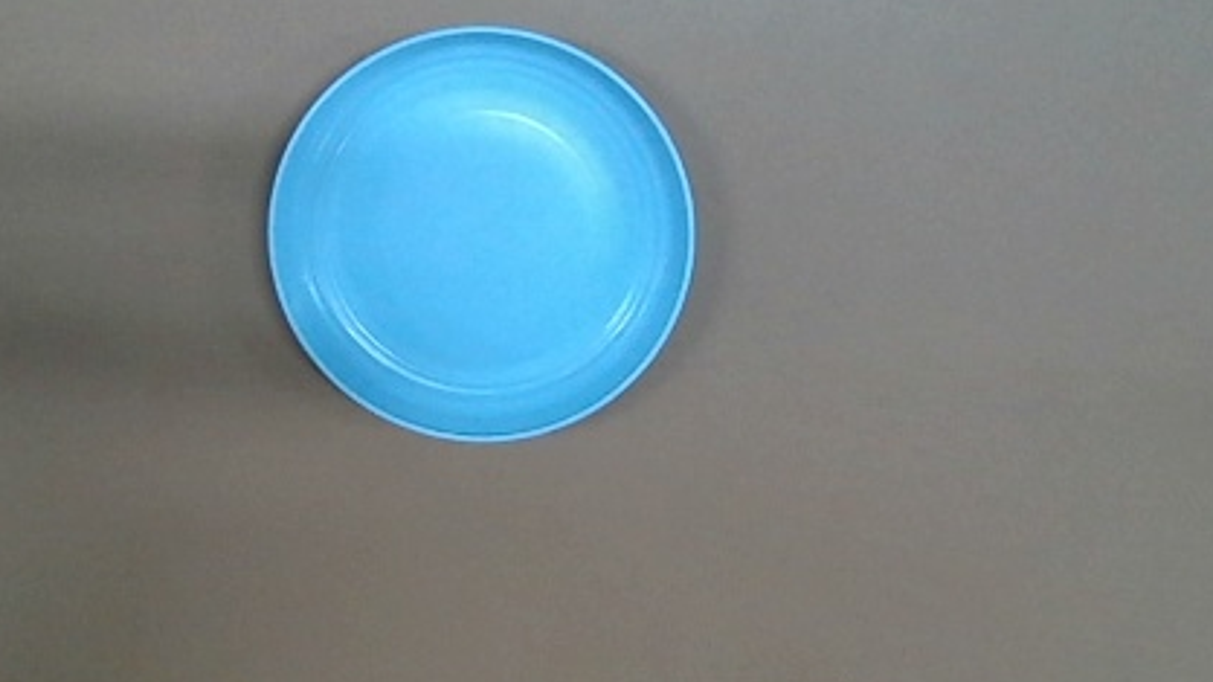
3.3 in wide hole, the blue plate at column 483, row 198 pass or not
no

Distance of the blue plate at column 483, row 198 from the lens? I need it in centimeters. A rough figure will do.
about 53 cm

